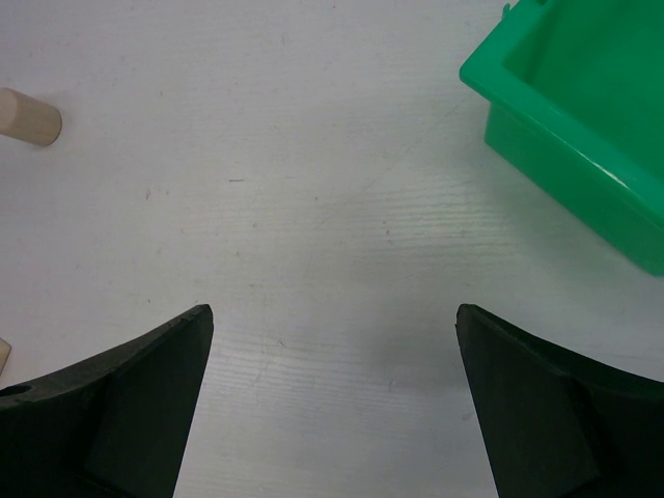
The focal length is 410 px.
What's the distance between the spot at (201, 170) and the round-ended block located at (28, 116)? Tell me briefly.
approx 121 millimeters
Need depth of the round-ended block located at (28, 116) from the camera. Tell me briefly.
Roughly 256 millimeters from the viewpoint.
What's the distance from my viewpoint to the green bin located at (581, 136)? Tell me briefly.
Depth: 121 millimeters.
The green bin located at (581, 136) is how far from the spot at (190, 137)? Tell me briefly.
Around 209 millimeters.
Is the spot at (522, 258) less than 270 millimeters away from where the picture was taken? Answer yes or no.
Yes
